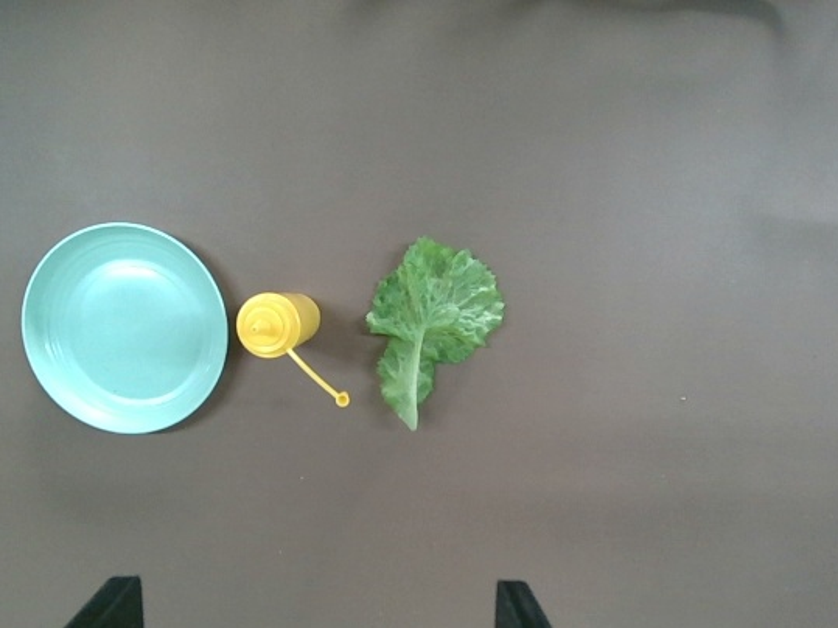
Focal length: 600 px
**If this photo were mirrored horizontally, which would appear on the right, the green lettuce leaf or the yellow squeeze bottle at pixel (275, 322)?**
the yellow squeeze bottle

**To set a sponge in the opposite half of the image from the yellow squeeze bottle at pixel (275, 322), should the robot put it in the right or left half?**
right

